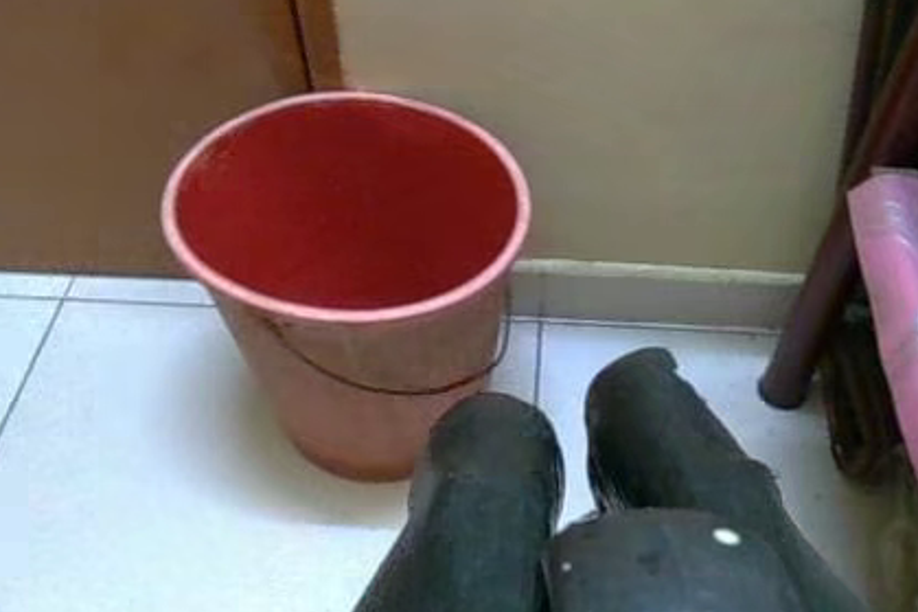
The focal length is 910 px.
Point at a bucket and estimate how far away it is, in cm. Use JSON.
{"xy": [351, 227], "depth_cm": 87.8}
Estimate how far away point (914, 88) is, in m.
0.63
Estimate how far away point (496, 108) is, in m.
0.82
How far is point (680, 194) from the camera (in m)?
0.87
